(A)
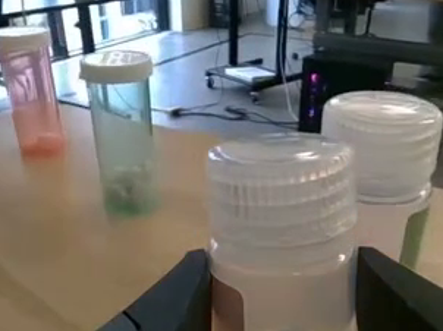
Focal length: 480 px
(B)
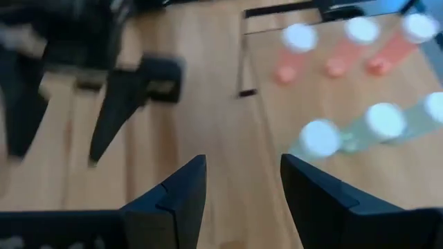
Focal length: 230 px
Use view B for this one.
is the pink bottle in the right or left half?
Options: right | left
right
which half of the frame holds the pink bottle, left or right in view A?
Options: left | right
left
